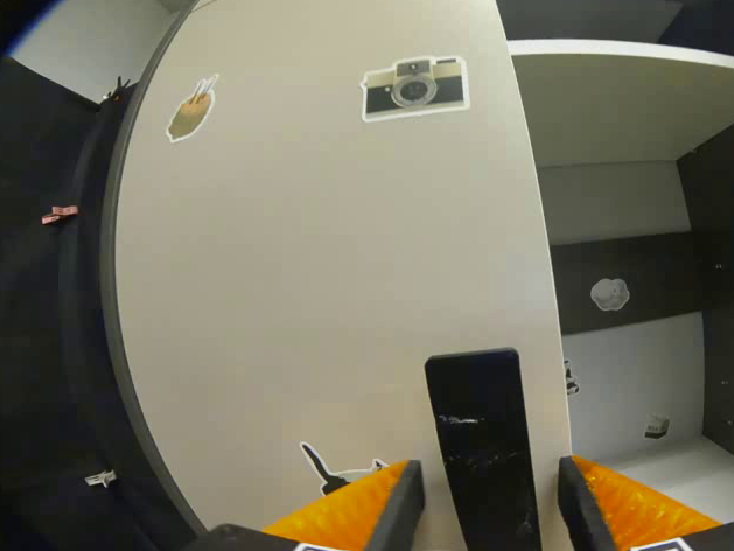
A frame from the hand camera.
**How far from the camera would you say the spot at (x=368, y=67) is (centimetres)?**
roughly 16.4 cm

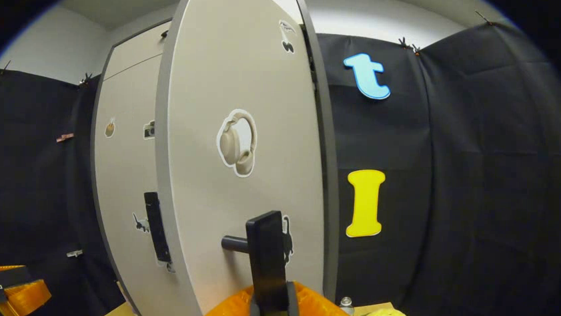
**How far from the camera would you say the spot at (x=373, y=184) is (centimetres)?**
roughly 78.1 cm

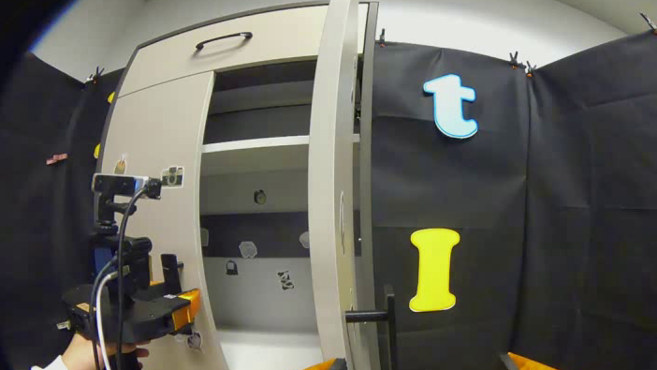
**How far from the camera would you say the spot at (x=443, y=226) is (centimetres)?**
roughly 86.6 cm

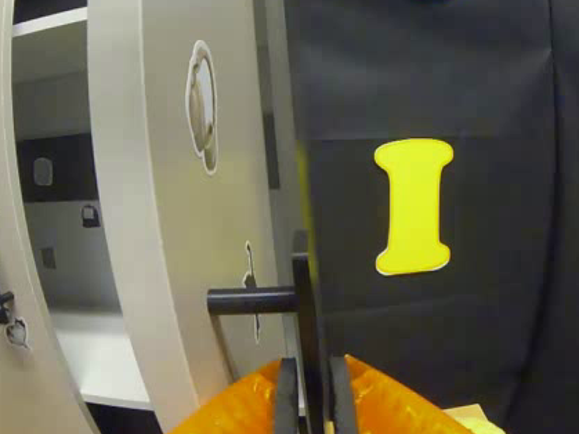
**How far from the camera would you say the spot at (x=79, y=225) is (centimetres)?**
roughly 65.5 cm

